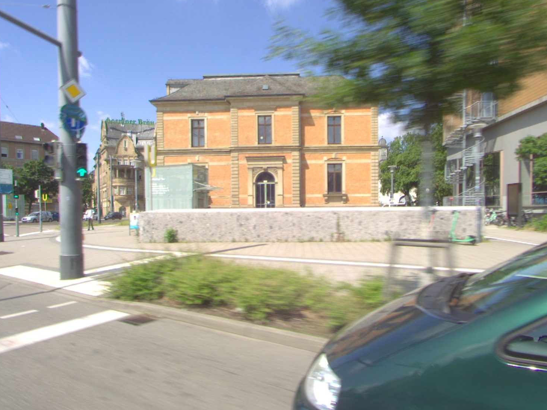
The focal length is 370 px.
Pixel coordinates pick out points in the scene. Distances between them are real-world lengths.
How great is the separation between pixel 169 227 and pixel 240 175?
656 inches

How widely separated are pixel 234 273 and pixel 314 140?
28.3 meters

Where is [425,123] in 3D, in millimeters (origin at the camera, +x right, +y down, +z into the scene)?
(1862, -954, 4508)

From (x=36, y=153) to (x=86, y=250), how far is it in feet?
262

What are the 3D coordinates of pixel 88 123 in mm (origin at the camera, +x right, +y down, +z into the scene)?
(-4519, -1906, 9081)

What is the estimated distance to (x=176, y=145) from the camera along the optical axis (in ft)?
111

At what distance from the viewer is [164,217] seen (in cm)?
1637

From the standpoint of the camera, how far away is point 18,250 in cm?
1500

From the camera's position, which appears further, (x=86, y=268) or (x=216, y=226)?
(x=216, y=226)

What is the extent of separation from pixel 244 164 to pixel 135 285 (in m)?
26.5

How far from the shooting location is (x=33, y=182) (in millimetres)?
70129

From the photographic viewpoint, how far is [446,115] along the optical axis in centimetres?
460

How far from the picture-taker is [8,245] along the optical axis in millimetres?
16747

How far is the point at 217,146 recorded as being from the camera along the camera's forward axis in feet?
110

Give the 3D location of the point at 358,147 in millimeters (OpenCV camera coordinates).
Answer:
(7523, -4851, 32407)

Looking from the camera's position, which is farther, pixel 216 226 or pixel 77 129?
pixel 216 226

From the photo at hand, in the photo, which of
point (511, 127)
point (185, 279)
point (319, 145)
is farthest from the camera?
point (319, 145)

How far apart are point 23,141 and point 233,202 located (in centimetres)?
6747

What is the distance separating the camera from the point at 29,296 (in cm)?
706

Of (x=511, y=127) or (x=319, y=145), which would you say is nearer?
(x=511, y=127)

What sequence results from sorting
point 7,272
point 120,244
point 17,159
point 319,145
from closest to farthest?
point 7,272 < point 120,244 < point 319,145 < point 17,159

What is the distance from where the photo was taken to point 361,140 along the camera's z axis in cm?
3263

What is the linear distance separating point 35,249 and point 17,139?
253 feet
